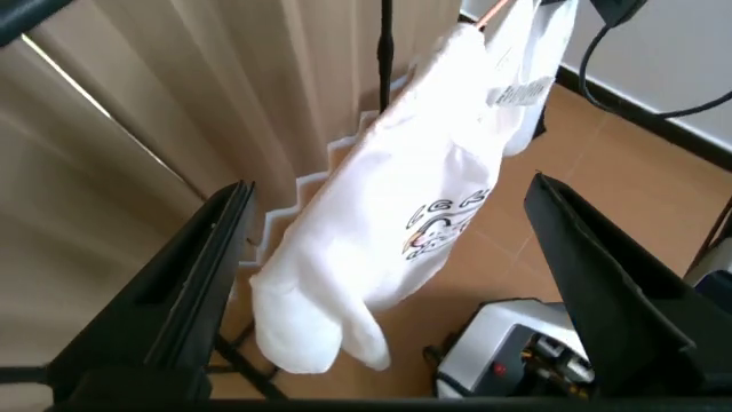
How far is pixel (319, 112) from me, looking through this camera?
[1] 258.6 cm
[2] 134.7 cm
2
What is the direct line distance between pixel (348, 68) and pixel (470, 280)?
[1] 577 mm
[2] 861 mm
2
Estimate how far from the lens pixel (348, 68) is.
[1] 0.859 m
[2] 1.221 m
2
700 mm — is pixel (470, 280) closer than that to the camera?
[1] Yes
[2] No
2
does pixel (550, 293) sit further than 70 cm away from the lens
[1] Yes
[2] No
1
